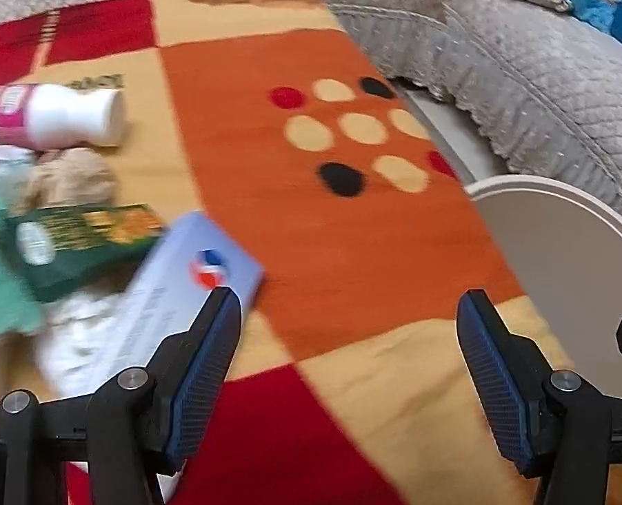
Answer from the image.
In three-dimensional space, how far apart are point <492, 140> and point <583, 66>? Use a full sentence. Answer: Point <492, 140> and point <583, 66> are 0.319 m apart.
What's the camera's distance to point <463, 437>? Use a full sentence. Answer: In this image, the depth of point <463, 437> is roughly 0.171 m.
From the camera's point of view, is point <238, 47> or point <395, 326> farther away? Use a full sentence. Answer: In this photo, of point <395, 326> and point <238, 47>, the more distant one is point <238, 47>.
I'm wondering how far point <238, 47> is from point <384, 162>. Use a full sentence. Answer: Point <384, 162> and point <238, 47> sit about 0.197 m from each other.
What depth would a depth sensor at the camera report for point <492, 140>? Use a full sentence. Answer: The depth of point <492, 140> is 0.956 m.
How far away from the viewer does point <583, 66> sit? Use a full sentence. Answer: The z-distance from the camera to point <583, 66> is 0.668 m.
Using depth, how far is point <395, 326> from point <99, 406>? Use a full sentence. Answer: Taking depth into account, point <395, 326> and point <99, 406> are 0.155 m apart.
